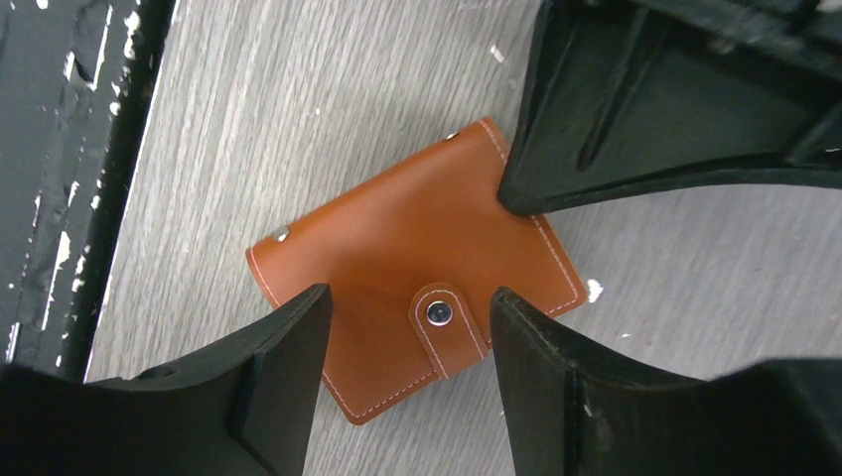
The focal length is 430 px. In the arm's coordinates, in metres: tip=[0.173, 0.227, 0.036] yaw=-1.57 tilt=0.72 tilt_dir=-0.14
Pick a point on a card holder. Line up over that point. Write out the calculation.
Card holder: at (413, 245)
Spot straight below the gripper: (404, 289)
Error right in the picture: about 0.003 m
Error up in the picture: about 0.015 m
Picture right, in the arm's axes = (cos(yaw), sin(yaw)) = (cos(-1.57), sin(-1.57)) = (0.001, -1.000)
Picture up, in the arm's axes = (-sin(yaw), cos(yaw)) = (1.000, 0.001)
Move = error right * picture right + error up * picture up = 0.003 * (0.001, -1.000) + 0.015 * (1.000, 0.001) = (0.015, -0.003) m
Goal = tip + move = (0.173, 0.227) + (0.015, -0.003) = (0.188, 0.224) m
Distance to move = sqrt(0.015^2 + (-0.003)^2) = 0.015 m
Lined up to begin with (within 0.02 m)? 0.015 < 0.02, so yes
